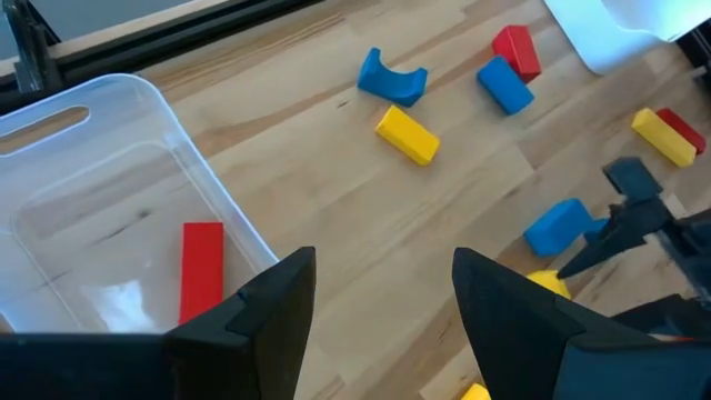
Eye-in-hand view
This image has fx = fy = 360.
### Suppose a gust pushed the red bar block seen at <203, 233> rightward in the camera's view. Would that bring it nearer to the yellow block seen at <398, 128> side to side? Format: JSON
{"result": "yes"}

### From the camera's view, which of right or left makes the statement 'the red bar block seen at <203, 233> lies to the ___ of the yellow block seen at <398, 128>' untrue? Format: JSON
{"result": "right"}

